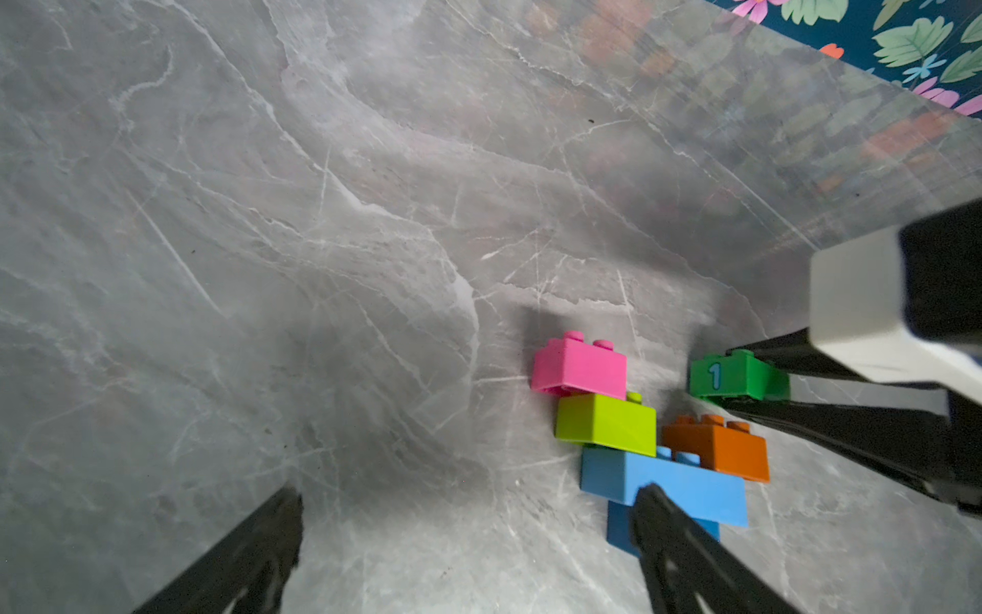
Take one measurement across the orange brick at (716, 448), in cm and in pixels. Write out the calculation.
Real size ≈ 2.2 cm
Edge pixels: (711, 469), (724, 421)
Apparent size = √((724 − 711)² + (469 − 421)²) = 50 px
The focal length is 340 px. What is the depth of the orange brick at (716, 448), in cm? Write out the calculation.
Depth = focal length × real size / apparent size = 340 × 2.2 / 50 = 15.0 cm
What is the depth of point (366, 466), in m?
0.14
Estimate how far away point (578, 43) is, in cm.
26.3
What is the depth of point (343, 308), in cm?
15.9
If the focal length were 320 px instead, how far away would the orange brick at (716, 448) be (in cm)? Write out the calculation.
Depth = focal length × real size / apparent size = 320 × 2.2 / 50 = 14.1 cm
